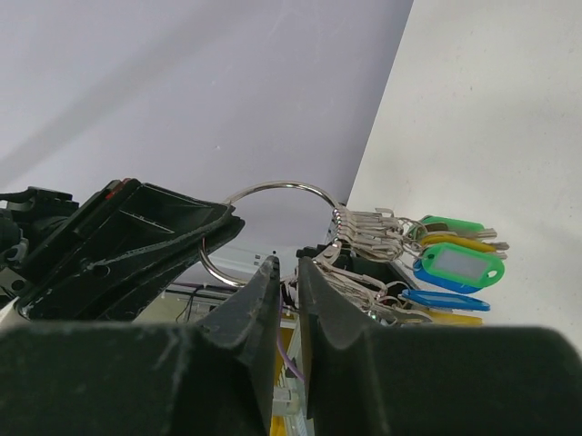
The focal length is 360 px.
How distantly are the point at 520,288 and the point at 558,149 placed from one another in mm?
135

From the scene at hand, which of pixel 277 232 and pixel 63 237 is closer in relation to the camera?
pixel 63 237

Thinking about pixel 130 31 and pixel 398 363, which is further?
pixel 130 31

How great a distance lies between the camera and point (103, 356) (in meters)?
0.03

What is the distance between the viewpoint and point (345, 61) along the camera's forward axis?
0.76m

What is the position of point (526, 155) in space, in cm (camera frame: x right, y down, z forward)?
(24.1, -6.7, 36.0)

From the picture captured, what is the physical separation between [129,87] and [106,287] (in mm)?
640

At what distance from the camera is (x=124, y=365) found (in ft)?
0.10

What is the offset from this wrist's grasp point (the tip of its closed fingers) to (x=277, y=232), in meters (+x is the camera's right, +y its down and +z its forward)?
(-0.035, 0.013, 0.734)

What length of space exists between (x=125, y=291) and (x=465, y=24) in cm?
56.6

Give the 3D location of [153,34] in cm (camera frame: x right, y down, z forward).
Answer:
(-27.3, -36.6, 68.7)

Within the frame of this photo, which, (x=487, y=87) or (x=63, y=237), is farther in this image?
(x=487, y=87)

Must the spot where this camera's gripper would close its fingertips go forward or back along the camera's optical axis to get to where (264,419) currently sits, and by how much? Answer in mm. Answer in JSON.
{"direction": "back", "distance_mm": 71}

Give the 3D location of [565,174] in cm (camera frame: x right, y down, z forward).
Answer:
(24.6, -4.1, 31.6)

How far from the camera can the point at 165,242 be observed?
0.669ft

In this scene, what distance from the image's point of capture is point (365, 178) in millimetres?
745

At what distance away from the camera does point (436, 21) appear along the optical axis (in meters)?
0.59

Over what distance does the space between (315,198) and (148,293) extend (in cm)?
68.2

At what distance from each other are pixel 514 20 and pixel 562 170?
217mm

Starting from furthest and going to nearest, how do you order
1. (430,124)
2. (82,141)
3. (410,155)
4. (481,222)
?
(82,141) → (410,155) → (430,124) → (481,222)

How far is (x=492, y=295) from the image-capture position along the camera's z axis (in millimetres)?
366

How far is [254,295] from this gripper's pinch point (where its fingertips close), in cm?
5.4

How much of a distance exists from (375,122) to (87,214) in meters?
0.65

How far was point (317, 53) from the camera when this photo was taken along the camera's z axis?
748 mm

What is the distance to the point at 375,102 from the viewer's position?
2.634ft

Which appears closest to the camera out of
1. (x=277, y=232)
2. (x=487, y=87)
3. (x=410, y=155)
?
(x=487, y=87)

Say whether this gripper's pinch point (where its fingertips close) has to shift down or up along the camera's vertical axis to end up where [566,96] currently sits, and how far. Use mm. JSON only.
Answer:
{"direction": "up", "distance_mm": 135}
